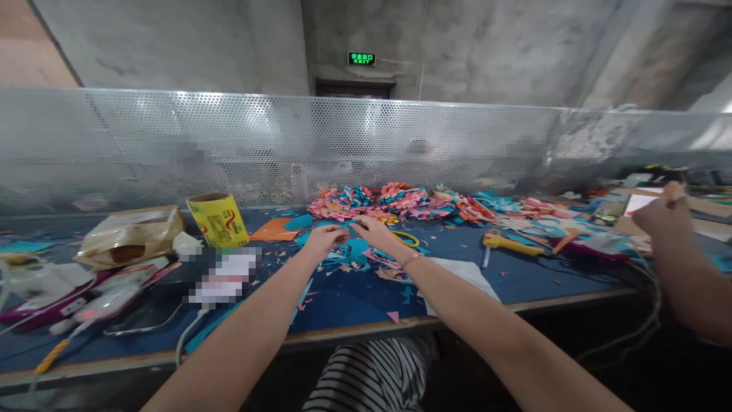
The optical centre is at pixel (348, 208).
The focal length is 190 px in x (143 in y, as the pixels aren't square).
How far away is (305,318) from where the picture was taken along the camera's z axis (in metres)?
0.27

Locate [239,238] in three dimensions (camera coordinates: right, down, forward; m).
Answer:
(-0.266, 0.097, 0.451)

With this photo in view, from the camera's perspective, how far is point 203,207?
38.1 cm

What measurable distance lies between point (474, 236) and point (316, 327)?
0.48m

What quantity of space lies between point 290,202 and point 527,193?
1155 mm

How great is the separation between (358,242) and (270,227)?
29.0cm

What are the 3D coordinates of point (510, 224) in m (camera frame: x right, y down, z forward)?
(0.515, 0.068, 0.588)

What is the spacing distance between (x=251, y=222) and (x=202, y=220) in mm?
228

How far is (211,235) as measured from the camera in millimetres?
415

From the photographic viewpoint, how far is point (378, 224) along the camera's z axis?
14.45 inches

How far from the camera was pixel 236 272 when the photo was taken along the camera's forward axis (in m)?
0.36

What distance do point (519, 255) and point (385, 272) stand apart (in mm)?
327

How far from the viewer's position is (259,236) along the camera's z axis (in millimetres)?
524

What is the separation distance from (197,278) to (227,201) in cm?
19.5

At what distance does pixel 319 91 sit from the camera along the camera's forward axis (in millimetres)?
2059

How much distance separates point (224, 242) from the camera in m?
0.43

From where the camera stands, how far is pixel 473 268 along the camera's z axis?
1.219 feet

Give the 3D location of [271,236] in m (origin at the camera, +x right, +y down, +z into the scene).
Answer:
(-0.215, 0.105, 0.517)
